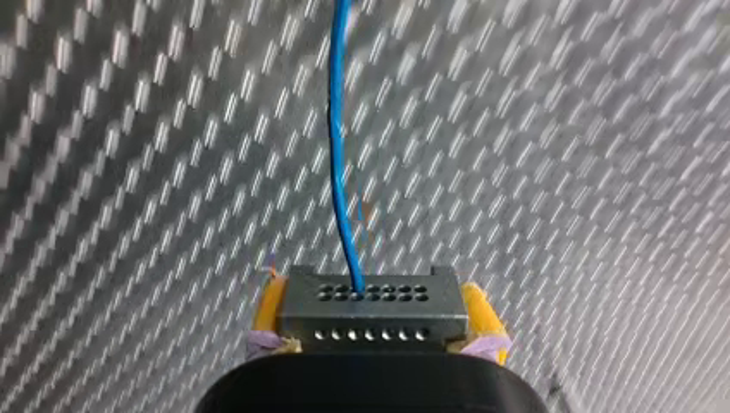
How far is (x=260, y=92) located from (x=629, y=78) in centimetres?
14.6

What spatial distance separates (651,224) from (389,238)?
13.7 centimetres

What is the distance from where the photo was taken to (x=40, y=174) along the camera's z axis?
217 mm

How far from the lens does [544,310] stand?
31.6 centimetres

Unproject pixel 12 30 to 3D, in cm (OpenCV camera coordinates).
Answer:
(-12.0, -6.5, 17.5)

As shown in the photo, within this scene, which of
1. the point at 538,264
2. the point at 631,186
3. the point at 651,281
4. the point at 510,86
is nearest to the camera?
the point at 510,86

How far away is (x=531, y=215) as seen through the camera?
25.9cm

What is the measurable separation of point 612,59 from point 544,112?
0.102 feet

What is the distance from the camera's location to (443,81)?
0.665ft

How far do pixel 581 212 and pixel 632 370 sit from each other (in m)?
0.19

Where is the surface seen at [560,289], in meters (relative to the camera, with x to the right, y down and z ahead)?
(0.113, 0.040, 0.303)

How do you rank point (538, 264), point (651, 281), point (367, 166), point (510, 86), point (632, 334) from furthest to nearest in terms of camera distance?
point (632, 334)
point (651, 281)
point (538, 264)
point (367, 166)
point (510, 86)

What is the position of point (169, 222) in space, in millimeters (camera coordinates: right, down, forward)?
(-92, 1, 241)

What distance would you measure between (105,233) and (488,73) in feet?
0.61

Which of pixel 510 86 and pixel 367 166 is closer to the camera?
pixel 510 86

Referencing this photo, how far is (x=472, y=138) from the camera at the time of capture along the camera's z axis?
22.2 centimetres

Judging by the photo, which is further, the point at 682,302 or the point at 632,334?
the point at 632,334

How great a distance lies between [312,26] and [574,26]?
0.315 ft

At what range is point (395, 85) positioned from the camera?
0.662 feet

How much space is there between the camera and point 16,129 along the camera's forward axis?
201 mm

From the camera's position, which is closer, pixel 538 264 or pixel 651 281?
pixel 538 264

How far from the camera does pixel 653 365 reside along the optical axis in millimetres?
376

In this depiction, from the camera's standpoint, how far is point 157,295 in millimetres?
276
